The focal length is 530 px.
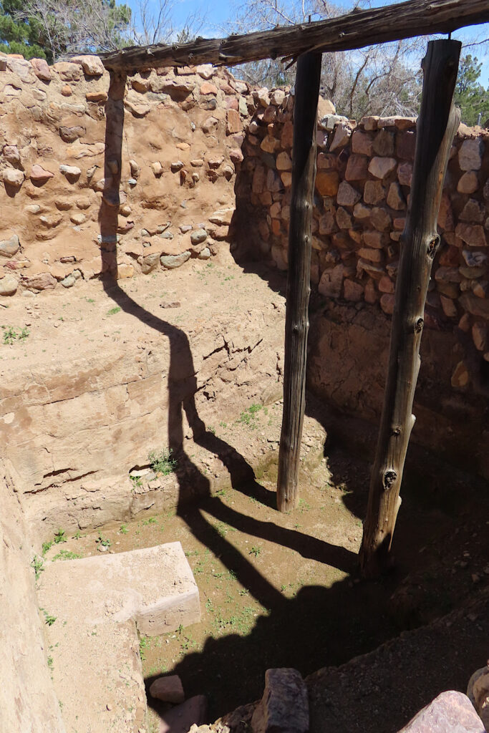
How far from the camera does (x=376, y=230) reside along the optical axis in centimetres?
524

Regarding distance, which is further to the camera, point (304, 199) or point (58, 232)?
point (58, 232)

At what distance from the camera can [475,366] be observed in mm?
4805

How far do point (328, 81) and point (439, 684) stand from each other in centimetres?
992

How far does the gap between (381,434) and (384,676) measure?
168cm

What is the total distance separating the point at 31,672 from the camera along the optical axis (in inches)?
111

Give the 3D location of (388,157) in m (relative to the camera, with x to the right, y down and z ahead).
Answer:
(1.34, -1.95, 4.92)

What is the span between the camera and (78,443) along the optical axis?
480cm

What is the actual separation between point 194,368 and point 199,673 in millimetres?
2687

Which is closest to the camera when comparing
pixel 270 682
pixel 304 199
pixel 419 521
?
pixel 270 682

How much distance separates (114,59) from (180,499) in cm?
433

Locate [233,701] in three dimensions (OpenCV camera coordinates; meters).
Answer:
(-0.08, 2.36, 3.73)

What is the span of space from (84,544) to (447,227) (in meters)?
4.31

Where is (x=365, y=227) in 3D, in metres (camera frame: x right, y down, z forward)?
(1.23, -1.41, 5.37)

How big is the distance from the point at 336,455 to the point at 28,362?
3363 millimetres

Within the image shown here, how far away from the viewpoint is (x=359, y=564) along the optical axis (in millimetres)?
4645

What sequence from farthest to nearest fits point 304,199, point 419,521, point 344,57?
1. point 344,57
2. point 419,521
3. point 304,199

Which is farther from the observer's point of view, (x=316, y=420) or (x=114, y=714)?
(x=316, y=420)

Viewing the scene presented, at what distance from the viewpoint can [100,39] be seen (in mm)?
10312

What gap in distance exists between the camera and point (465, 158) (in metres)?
4.38

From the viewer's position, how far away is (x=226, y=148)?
20.8ft

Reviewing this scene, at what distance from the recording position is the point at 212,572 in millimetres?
4688

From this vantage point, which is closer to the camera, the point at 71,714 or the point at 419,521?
the point at 71,714
